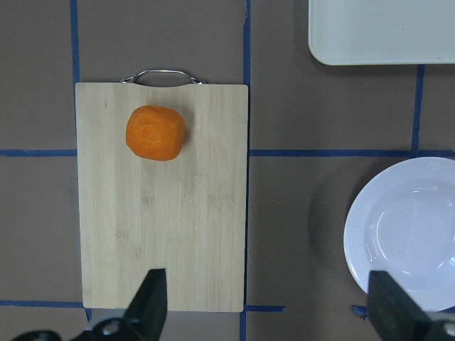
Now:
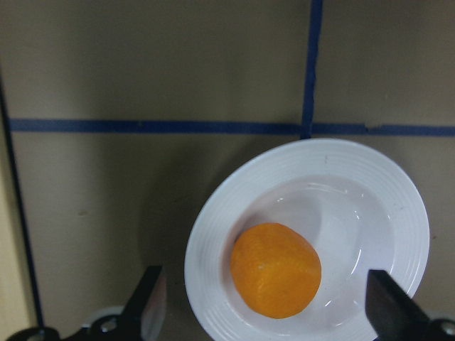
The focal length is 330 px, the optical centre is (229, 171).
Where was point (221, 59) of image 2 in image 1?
[362, 114]
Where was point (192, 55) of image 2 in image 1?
[346, 113]
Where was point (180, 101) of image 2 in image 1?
[338, 138]
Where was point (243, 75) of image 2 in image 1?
[375, 123]
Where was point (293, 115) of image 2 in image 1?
[405, 145]
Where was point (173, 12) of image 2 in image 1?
[337, 91]
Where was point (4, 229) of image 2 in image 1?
[239, 209]
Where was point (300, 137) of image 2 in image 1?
[411, 157]
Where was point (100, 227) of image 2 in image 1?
[288, 211]
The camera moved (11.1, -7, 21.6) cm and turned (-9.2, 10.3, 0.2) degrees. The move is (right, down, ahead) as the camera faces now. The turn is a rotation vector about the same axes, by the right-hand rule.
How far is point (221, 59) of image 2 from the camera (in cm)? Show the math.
In image 1: (362, 114)
Lens distortion: small
Corrected for the turn = (362, 114) rotated by (9.2, -10.3, -0.2) degrees = (301, 62)
Parallax in x = 301 - 221 = 80 px
Pixels from centre = 301 - 229 = 72 px
Depth = (focal length * move right - pixels from centre * move ahead) / parallax = (330 * 11.1 - 72 * 21.6) / 80 = (3663 - 1555.2) / 80 = 2107.8 / 80 = 26.3 cm
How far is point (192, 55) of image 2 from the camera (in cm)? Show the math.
In image 1: (346, 113)
Lens distortion: small
Corrected for the turn = (346, 113) rotated by (9.2, -10.3, -0.2) degrees = (286, 60)
Parallax in x = 286 - 192 = 94 px
Pixels from centre = 286 - 229 = 57 px
Depth = (focal length * move right - pixels from centre * move ahead) / parallax = (330 * 11.1 - 57 * 21.6) / 94 = (3663 - 1231.2) / 94 = 2431.8 / 94 = 25.9 cm
